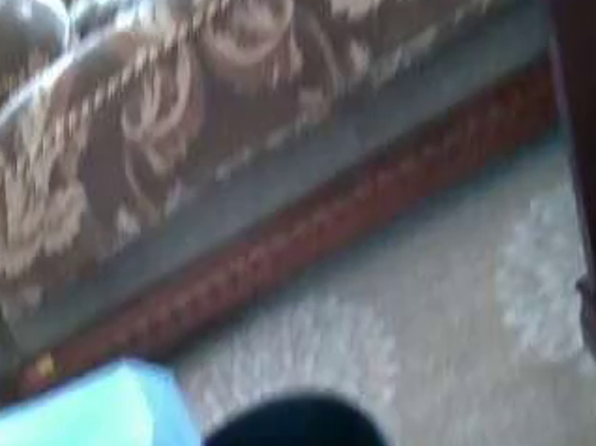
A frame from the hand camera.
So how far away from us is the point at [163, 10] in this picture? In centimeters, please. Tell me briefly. Looking through the camera, the point at [163, 10] is about 91.0 cm away.
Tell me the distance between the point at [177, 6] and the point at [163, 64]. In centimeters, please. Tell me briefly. Between the point at [177, 6] and the point at [163, 64], the distance is 6.7 cm.
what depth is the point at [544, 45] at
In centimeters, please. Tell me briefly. The point at [544, 45] has a depth from the camera of 101.7 cm.
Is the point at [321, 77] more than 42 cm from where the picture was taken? yes
